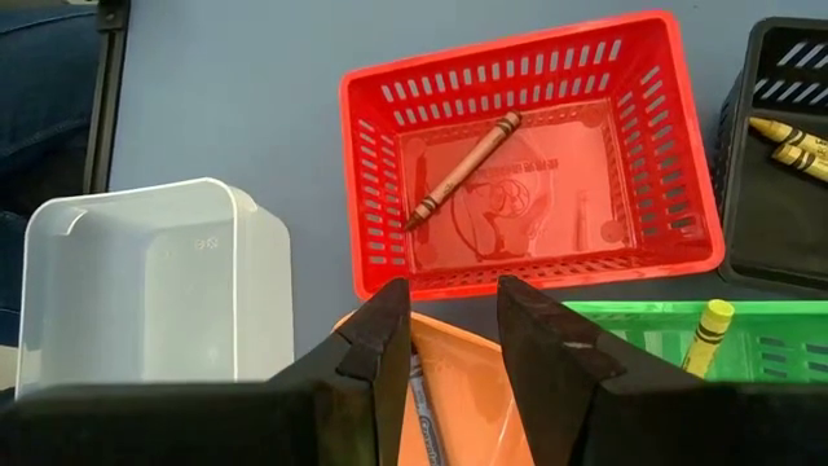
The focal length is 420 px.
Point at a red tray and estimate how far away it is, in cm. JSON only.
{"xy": [518, 58], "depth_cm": 19.9}
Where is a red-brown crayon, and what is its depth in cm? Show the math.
Location: (465, 170)
Opposite edges: (406, 230), (518, 113)
Apparent span = √((518 - 406)² + (230 - 113)²) = 162 px
Actual span ≈ 9.0 cm
Depth = focal length · actual span / apparent span = 420 · 9.0 / 162 = 23.3 cm
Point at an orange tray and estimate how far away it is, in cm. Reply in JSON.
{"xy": [466, 377], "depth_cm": 22.7}
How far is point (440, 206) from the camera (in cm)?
24.2
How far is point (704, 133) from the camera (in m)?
0.220
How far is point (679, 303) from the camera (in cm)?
16.2
